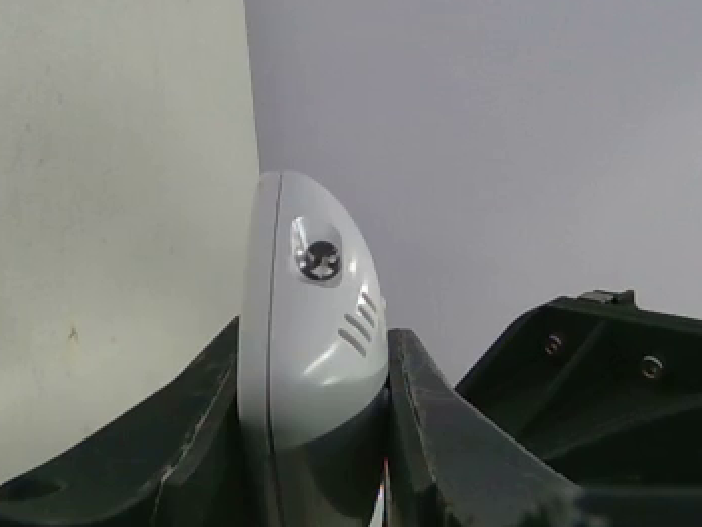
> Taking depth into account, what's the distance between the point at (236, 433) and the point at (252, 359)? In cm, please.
1.2 centimetres
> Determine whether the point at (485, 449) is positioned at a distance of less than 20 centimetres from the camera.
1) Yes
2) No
1)
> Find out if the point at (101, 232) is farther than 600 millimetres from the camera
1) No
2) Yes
1)
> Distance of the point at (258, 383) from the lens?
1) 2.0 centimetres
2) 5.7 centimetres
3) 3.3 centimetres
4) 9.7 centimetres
4)
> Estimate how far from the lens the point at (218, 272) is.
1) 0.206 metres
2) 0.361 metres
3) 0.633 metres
3)
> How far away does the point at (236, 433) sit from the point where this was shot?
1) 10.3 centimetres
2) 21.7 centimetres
1)
